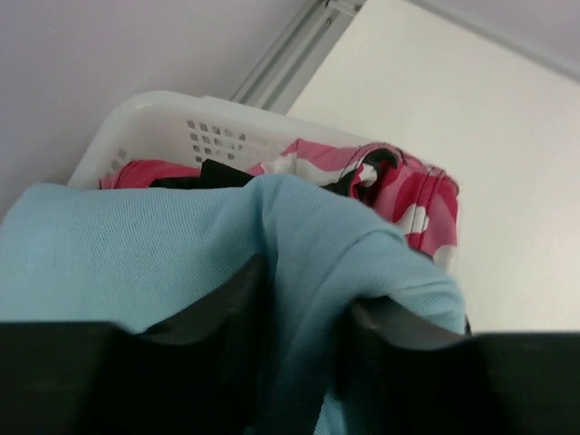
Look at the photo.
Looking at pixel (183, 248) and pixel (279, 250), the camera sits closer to pixel (279, 250).
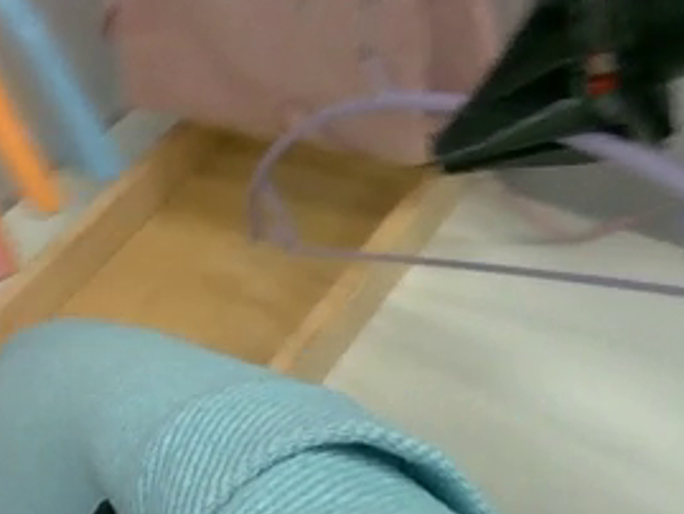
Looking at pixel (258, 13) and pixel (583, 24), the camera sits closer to pixel (583, 24).
